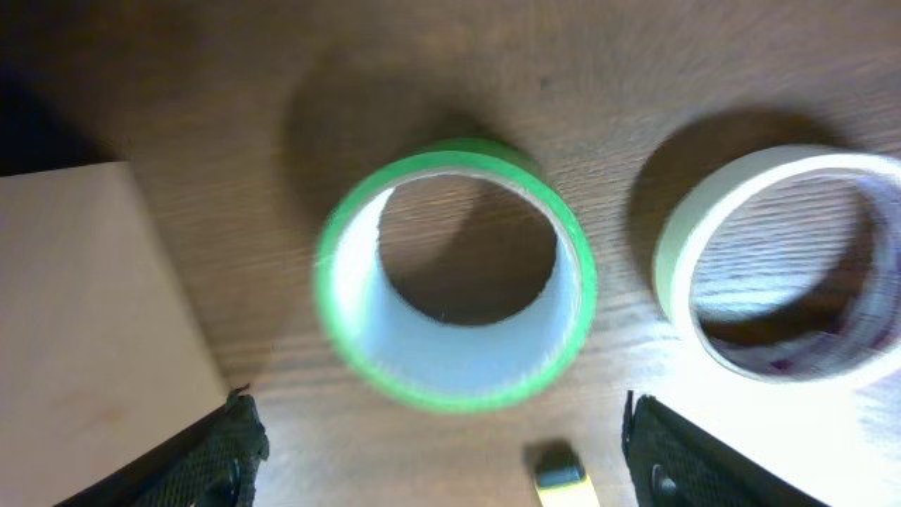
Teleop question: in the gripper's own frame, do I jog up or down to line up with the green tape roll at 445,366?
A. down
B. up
A
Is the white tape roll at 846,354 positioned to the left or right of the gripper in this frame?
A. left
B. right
B
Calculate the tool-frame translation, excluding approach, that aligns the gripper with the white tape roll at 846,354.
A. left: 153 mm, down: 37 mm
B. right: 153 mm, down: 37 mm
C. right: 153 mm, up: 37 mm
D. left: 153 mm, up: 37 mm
B
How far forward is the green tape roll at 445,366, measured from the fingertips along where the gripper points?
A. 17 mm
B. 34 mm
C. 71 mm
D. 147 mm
C
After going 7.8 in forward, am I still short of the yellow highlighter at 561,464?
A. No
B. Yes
A
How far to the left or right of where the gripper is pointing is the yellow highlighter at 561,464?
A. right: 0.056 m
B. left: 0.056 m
A
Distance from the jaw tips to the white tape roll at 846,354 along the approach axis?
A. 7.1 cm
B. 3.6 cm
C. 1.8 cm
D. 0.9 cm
A
